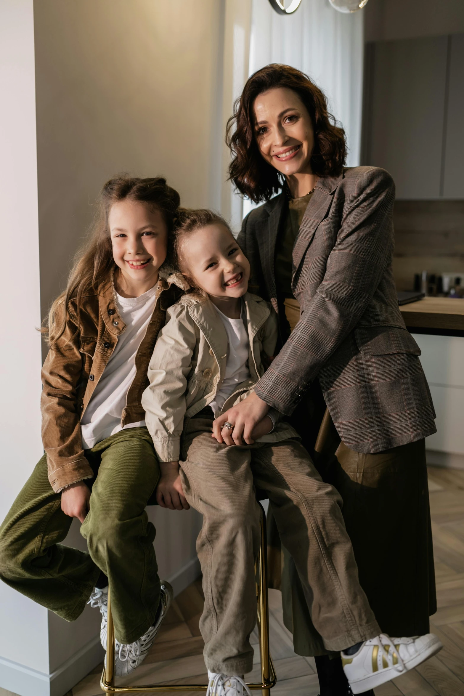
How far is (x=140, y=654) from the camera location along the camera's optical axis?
1.39 m

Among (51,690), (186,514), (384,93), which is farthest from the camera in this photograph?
(384,93)

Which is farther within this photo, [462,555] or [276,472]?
[462,555]

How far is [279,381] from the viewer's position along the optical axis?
1313 mm

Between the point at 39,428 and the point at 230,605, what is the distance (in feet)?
2.46

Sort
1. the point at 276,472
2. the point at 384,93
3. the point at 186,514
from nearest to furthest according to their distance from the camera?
the point at 276,472
the point at 186,514
the point at 384,93

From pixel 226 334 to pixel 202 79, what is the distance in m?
1.14

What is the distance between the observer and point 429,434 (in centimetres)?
127

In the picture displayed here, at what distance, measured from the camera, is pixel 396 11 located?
13.6 feet

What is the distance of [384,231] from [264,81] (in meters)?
0.50

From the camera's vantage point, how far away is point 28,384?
5.13 feet

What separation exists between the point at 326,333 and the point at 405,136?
3260mm

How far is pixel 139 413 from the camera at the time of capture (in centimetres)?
142

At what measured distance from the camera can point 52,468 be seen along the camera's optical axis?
1.34m

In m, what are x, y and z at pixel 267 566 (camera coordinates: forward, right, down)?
(1.58, 0.10, 0.60)

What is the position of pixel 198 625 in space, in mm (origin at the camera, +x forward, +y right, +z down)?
(1953, -115, 944)

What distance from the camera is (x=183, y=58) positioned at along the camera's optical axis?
1.95 meters

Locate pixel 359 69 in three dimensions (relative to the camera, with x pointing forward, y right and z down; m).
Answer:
(3.73, 0.83, -1.80)

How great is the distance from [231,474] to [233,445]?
0.09 metres

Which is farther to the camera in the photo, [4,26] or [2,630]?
[2,630]

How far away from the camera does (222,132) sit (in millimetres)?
2195

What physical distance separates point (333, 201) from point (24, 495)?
3.36 feet
